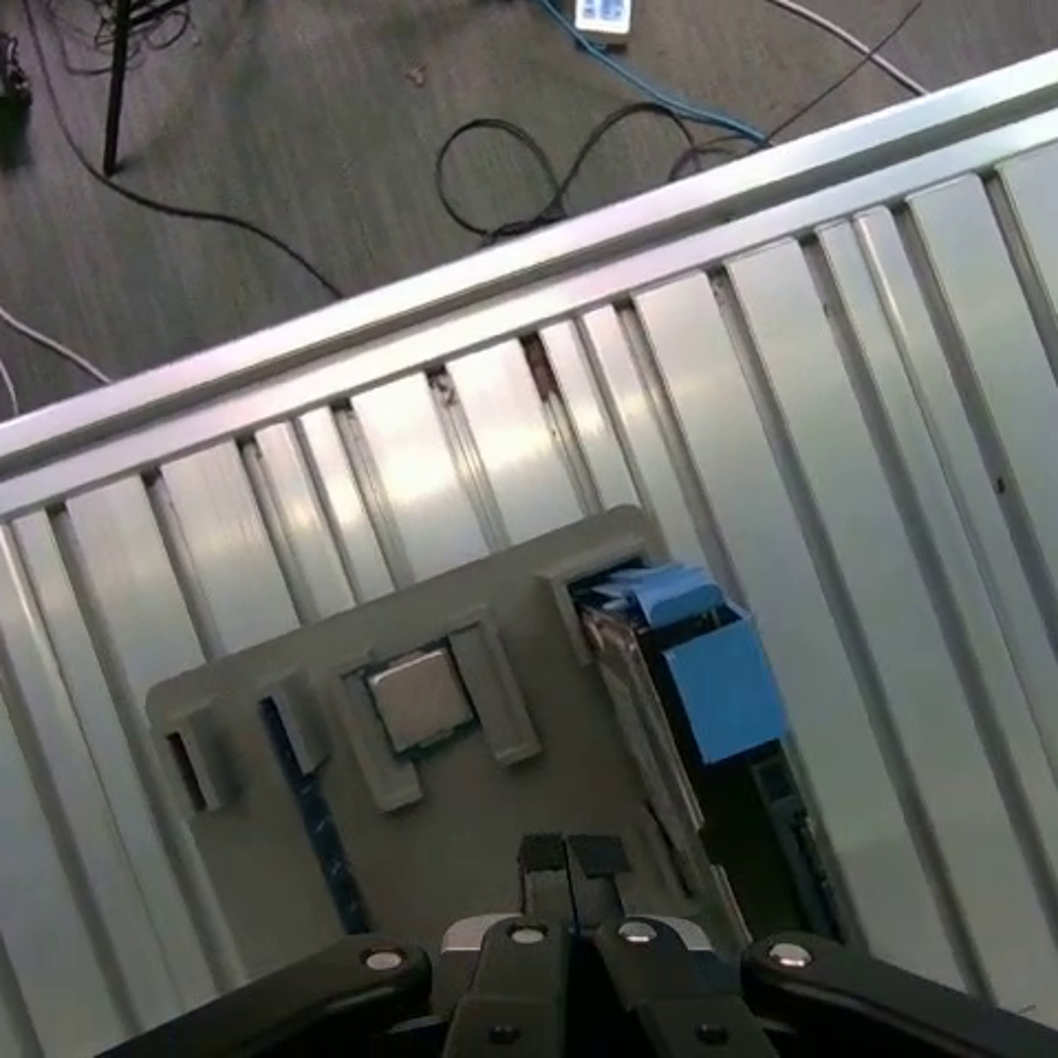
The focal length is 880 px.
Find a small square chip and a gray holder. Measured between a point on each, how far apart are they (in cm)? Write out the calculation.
Small square chip: at (417, 697), depth ~ 32.6 cm
Gray holder: at (538, 583), depth ~ 33.6 cm
Difference in the image plane ~ 6.2 cm
Depth difference = 33.6 - 32.6 = 1.0 cm
Total distance = sqrt(difference in the image plane**2 + depth difference**2) = sqrt(6.2**2 + 1.0**2) = 6.3 cm
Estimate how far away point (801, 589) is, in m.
0.349
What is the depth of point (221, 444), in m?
0.352
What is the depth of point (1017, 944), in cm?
34.5
